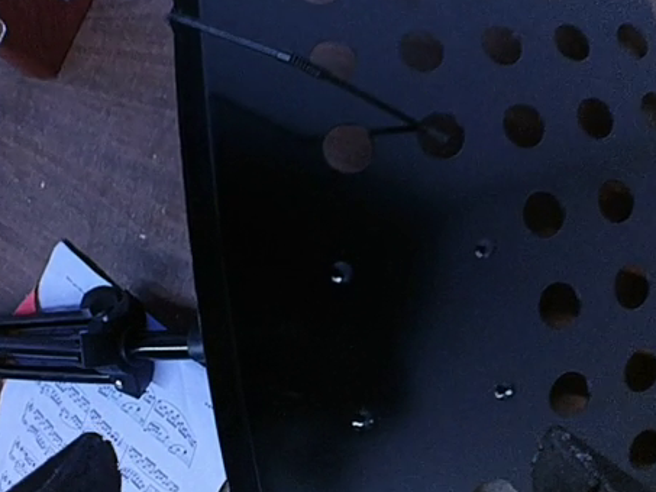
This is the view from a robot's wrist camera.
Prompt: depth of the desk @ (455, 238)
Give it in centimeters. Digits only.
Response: 21.1

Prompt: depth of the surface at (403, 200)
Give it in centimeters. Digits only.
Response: 21.1

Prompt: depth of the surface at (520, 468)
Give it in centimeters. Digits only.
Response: 20.1

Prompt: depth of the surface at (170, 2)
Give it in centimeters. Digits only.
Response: 33.0

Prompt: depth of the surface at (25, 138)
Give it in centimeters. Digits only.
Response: 36.8

